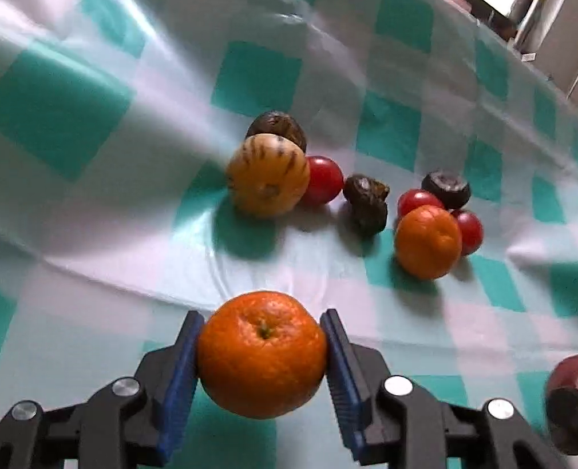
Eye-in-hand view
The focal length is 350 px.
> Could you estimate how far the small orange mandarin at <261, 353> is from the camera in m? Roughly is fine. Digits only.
0.09
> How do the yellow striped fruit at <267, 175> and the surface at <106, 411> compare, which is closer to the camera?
surface at <106, 411>
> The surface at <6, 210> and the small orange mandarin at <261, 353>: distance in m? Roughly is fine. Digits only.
0.11
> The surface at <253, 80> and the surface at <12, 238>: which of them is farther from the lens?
surface at <253, 80>
